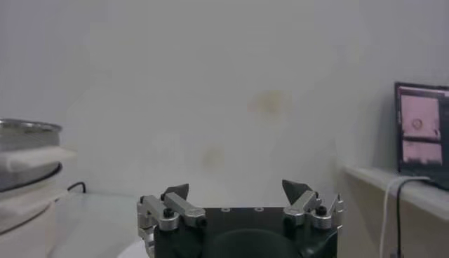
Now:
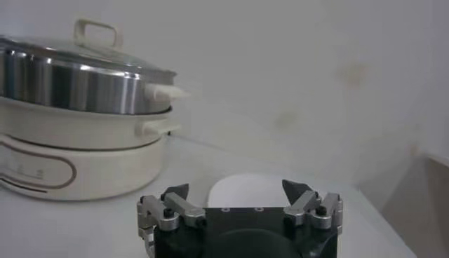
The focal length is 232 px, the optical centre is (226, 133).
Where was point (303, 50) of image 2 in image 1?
[217, 84]
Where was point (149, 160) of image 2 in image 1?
[26, 241]
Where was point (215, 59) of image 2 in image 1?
[129, 102]
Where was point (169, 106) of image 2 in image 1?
[56, 167]
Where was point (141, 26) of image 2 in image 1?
[40, 74]
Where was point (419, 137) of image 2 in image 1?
[336, 153]
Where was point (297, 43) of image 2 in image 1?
[210, 78]
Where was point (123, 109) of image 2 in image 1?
out of view
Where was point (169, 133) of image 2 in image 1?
[86, 188]
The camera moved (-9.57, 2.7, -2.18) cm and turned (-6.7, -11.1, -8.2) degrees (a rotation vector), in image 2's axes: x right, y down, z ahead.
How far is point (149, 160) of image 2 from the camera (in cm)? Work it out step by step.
In image 1: (26, 241)
Lens distortion: small
Without the rotation = (26, 241) rotated by (6.7, 11.1, 8.2) degrees = (90, 177)
Disparity in x = 90 − 149 = -59 px
Pixels from centre = 90 − 226 = -136 px
Depth = (focal length × move right − pixels from centre × move ahead) / disparity = (232 × (-9.57) − (-136) × (-2.18)) / (-59) = (-2220.24 − 296.48) / (-59) = -2516.72 / (-59) = 42.7 cm
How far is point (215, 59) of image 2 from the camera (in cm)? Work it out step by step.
In image 1: (129, 102)
Lens distortion: small
Without the rotation = (129, 102) rotated by (6.7, 11.1, 8.2) degrees = (184, 66)
Disparity in x = 184 − 215 = -31 px
Pixels from centre = 184 − 226 = -42 px
Depth = (focal length × move right − pixels from centre × move ahead) / disparity = (232 × (-9.57) − (-42) × (-2.18)) / (-31) = (-2220.24 − 91.56) / (-31) = -2311.8 / (-31) = 74.6 cm
